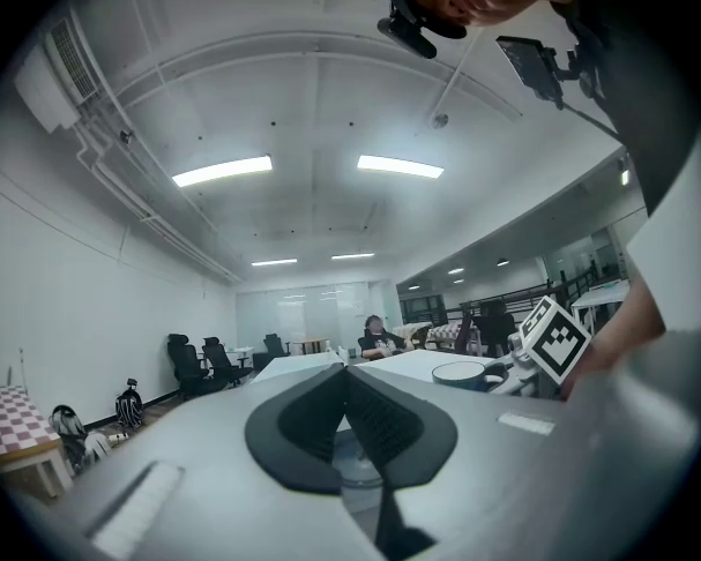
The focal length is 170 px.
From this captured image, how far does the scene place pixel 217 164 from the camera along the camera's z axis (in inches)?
55.48

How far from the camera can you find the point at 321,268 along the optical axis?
616.5cm

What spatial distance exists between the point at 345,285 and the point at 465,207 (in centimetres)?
435.8

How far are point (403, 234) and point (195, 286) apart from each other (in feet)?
20.972

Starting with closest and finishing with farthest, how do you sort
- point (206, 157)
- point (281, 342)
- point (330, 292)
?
point (206, 157) < point (281, 342) < point (330, 292)

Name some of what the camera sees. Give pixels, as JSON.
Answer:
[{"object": "cup", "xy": [461, 374]}]

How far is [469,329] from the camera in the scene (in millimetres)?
1938

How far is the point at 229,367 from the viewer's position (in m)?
2.647

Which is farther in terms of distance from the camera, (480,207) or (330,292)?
(330,292)

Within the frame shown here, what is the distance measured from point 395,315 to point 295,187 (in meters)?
5.465

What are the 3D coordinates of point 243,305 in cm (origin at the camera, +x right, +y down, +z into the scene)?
(-366.9, 85.5, 533.9)

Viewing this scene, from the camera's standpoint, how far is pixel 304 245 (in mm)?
5837

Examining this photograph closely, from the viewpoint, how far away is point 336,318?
19.152 ft

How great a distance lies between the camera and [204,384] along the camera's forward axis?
6.829 feet

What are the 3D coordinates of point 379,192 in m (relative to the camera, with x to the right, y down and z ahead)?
(0.684, -2.059, 3.797)

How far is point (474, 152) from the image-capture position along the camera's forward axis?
7.967ft

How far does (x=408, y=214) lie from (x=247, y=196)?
4.216 metres

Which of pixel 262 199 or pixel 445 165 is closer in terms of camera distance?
pixel 445 165
